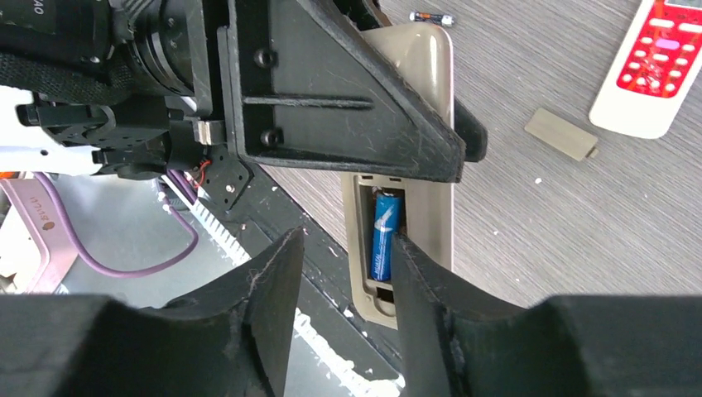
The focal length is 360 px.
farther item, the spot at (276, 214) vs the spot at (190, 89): spot at (276, 214)
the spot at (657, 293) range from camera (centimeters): 30.7
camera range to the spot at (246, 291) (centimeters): 8.3
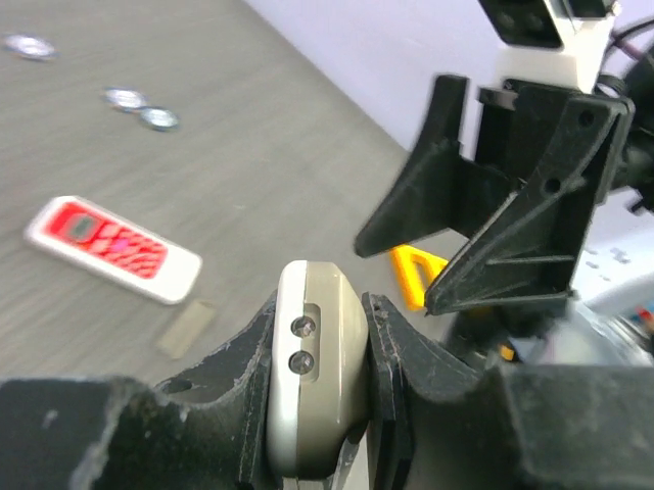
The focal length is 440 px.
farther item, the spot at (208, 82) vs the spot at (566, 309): spot at (208, 82)
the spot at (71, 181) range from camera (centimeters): 42.2
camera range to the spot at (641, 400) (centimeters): 3.2
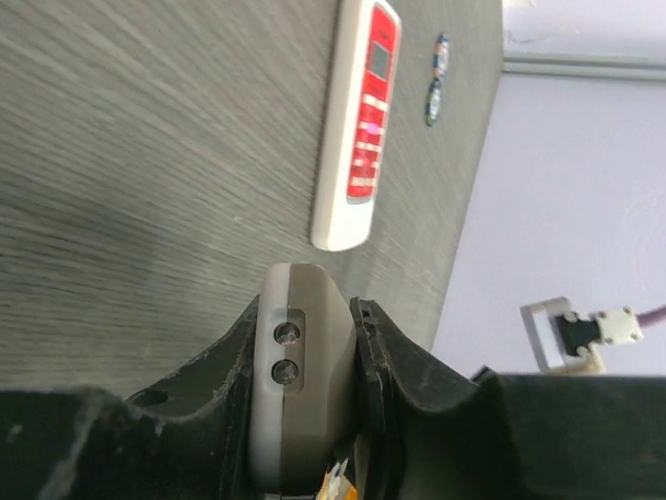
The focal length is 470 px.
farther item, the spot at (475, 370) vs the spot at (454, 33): spot at (475, 370)
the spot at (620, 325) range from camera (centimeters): 24.9
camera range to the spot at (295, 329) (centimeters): 10.1
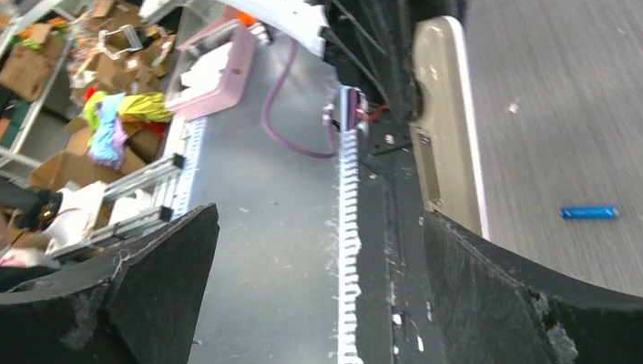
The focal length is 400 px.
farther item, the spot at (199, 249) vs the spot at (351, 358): spot at (351, 358)
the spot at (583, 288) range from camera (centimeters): 7.4
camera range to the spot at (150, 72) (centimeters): 309.5
